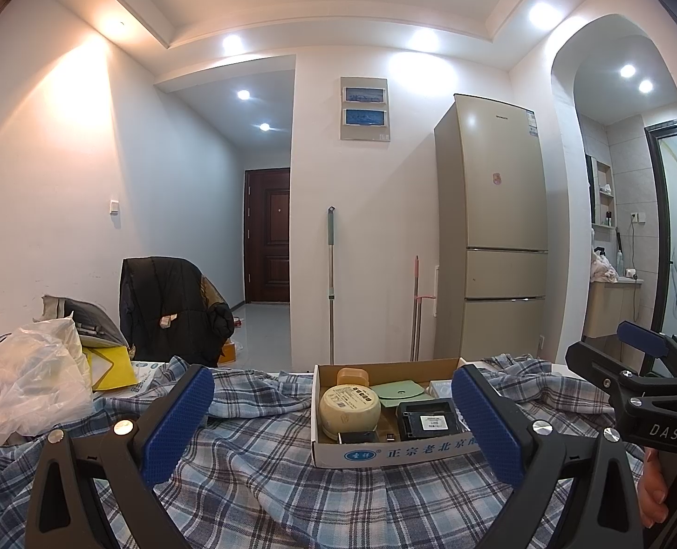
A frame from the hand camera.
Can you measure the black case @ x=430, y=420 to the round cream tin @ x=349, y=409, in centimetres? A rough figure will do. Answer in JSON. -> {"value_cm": 9}
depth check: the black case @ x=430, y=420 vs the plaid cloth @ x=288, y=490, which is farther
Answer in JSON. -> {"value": "black case"}
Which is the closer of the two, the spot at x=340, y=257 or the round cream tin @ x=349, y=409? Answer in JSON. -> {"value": "round cream tin @ x=349, y=409"}
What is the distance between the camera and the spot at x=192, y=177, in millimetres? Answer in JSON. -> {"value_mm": 2677}
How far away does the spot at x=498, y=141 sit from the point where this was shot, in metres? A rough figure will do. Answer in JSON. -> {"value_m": 1.19}
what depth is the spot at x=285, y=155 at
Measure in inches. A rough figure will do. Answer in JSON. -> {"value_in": 164}
